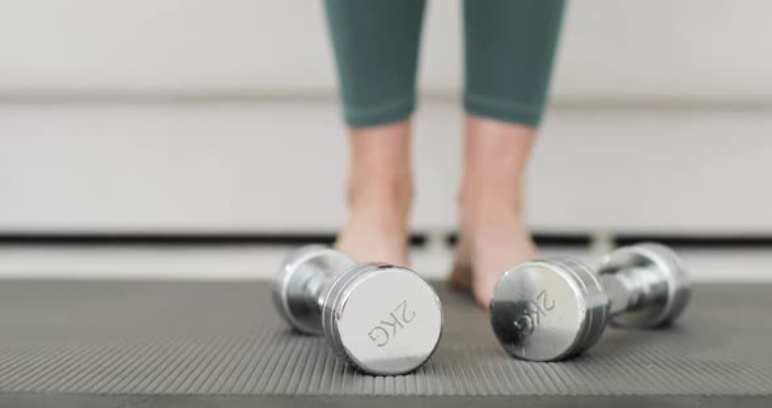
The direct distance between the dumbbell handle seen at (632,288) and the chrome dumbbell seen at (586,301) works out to 14.4 centimeters.
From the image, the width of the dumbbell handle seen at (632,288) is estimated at 3.2 centimeters.
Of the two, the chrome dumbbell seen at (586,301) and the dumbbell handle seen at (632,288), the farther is the dumbbell handle.
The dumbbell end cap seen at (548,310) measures 6.7 centimeters across.
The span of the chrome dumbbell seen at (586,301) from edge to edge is 5.6 centimeters.
